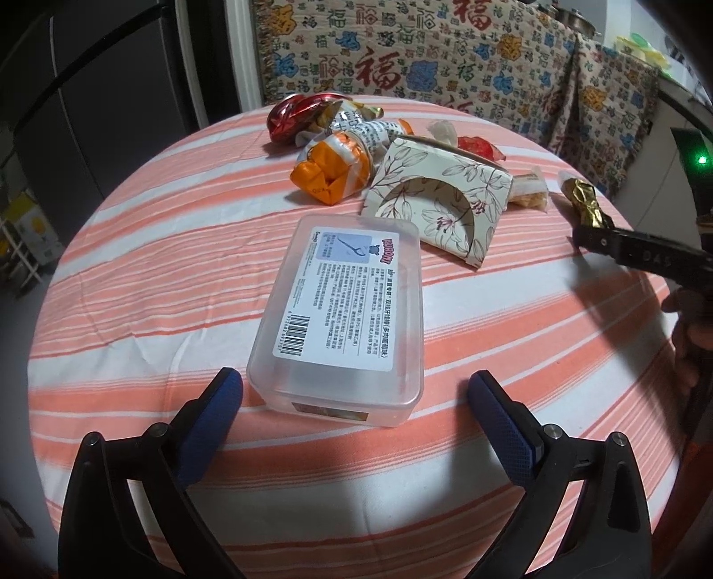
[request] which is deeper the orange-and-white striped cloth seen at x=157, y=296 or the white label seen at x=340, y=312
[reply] the orange-and-white striped cloth
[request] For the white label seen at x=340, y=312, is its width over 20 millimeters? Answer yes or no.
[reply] yes
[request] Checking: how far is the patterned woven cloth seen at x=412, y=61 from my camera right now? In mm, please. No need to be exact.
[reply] 492 millimeters
